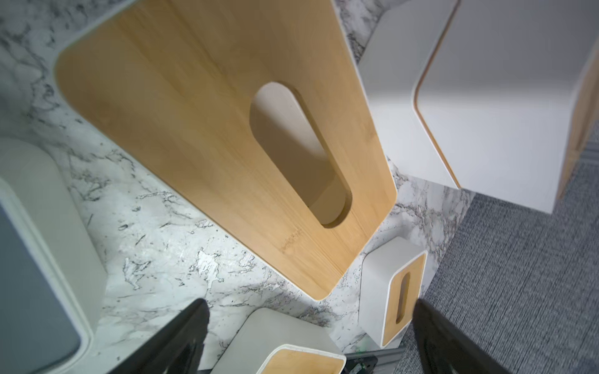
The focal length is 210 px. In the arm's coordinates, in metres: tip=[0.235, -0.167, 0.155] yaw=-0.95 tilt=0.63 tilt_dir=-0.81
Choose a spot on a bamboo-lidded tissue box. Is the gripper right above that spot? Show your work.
Bamboo-lidded tissue box: at (394, 264)
Where the gripper would land: (259, 249)
Error right in the picture ≈ 0.257 m
Error up in the picture ≈ -0.168 m
Picture right, in the arm's axes = (cos(yaw), sin(yaw)) = (cos(-0.95), sin(-0.95)) = (0.582, -0.813)
Picture up, in the arm's axes = (-sin(yaw), cos(yaw)) = (0.813, 0.582)
Move = error right · picture right + error up · picture up = 0.257 · (0.582, -0.813) + (-0.168) · (0.813, 0.582) = (0.013, -0.307) m
Target = tip + move = (0.235, -0.167) + (0.013, -0.307) = (0.248, -0.474) m
Distance to move = √(0.013² + (-0.307)²) = 0.307 m
Lined up (within 0.02 m)? 0.307 ≥ 0.02, so no
